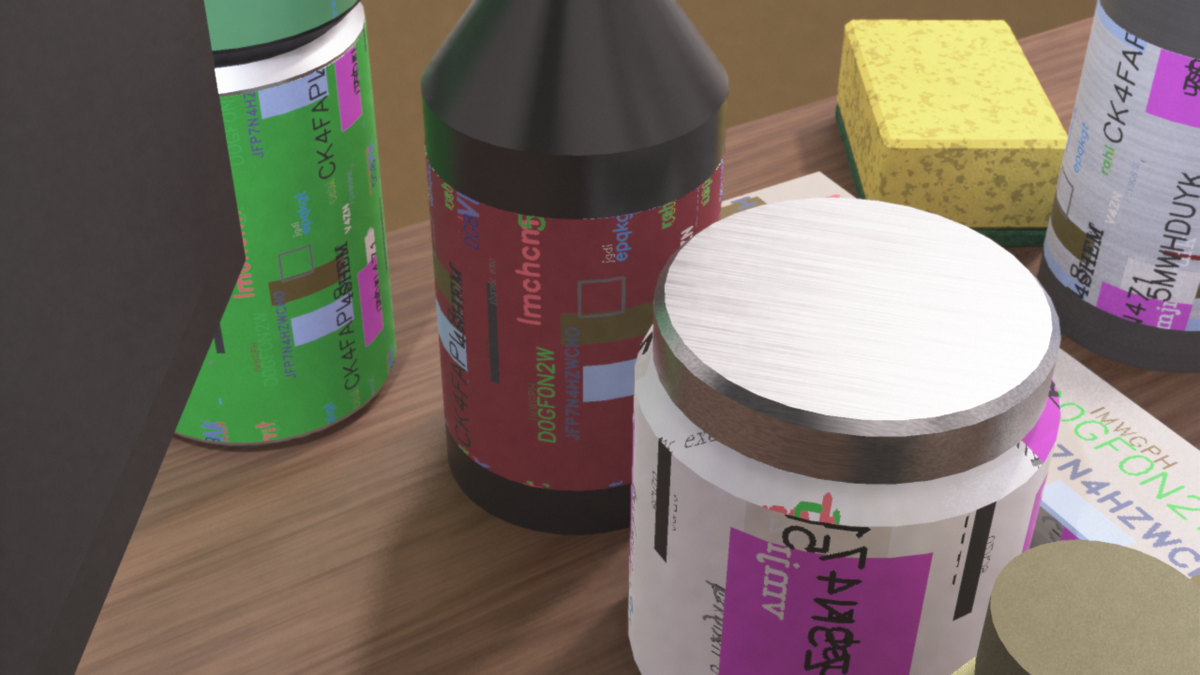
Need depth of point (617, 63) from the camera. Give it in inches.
12 inches
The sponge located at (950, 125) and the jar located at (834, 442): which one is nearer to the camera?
The jar
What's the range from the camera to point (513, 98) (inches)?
12 inches
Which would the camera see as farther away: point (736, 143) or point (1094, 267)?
Point (736, 143)
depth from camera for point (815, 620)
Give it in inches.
11 inches
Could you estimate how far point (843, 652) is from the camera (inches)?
11 inches
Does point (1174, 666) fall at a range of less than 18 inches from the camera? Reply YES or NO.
YES
